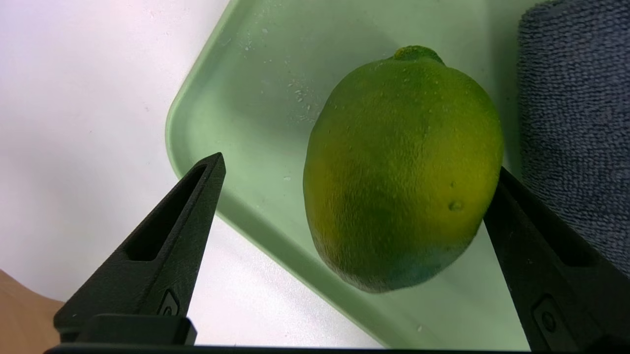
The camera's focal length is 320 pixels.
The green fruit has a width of 0.048 metres.
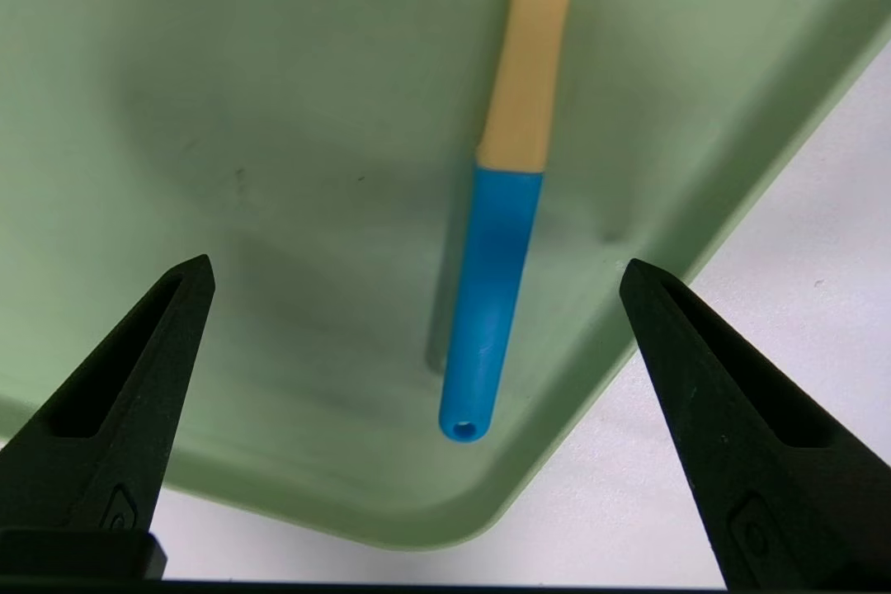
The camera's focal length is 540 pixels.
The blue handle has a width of 0.014 metres.
